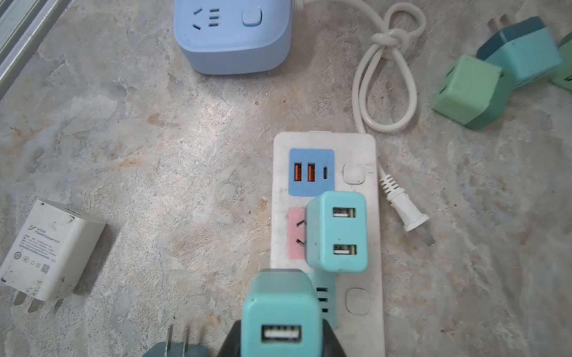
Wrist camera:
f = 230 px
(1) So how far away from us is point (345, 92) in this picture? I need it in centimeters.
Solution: Point (345, 92) sits about 23.9 centimeters away.
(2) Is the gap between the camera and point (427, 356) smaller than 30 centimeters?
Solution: yes
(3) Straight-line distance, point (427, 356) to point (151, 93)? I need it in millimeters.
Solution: Just about 327 millimeters.
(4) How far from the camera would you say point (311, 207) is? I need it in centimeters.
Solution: It's about 15.4 centimeters away.
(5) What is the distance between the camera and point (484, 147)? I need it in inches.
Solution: 9.2 inches or so.
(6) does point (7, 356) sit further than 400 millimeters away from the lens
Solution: no
